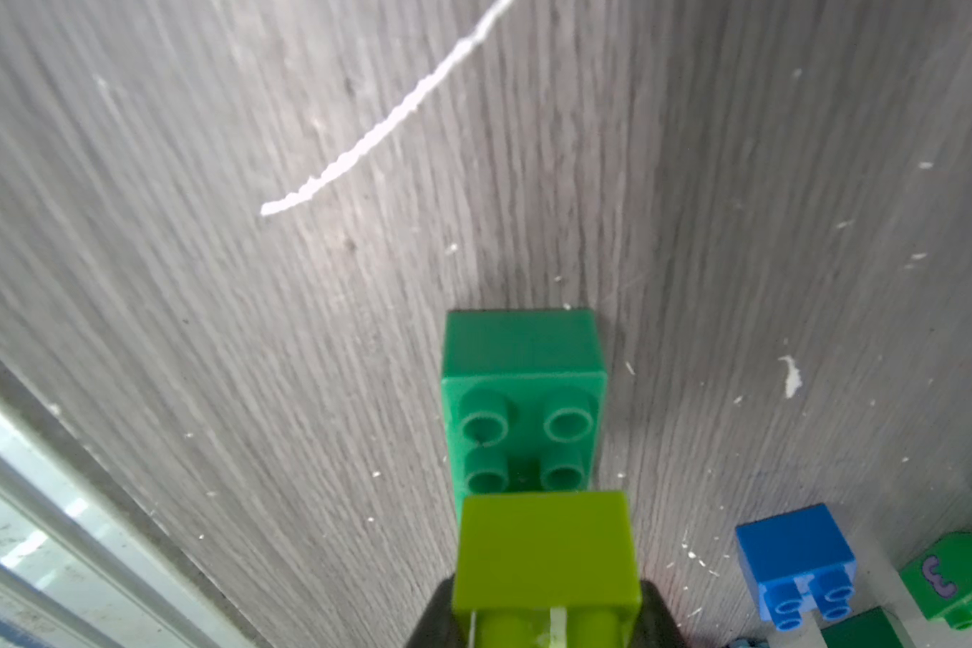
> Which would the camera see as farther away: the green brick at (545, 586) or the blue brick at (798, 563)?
blue brick
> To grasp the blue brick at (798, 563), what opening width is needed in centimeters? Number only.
3.4
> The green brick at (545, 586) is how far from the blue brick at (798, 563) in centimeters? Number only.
11.8
